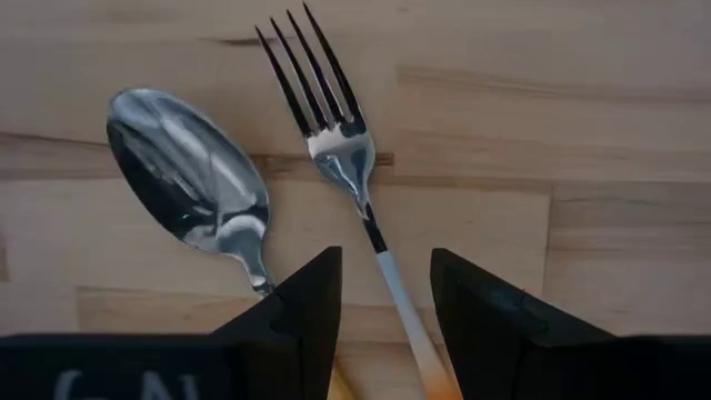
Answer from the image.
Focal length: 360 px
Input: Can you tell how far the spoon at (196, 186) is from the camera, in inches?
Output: About 4.3 in.
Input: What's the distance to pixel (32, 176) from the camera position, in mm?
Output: 133 mm.
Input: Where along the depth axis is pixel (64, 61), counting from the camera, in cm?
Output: About 12.6 cm.
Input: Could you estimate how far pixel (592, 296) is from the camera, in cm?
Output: Somewhere near 11.7 cm.
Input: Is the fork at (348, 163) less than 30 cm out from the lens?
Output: Yes.
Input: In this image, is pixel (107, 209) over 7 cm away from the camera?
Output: Yes.
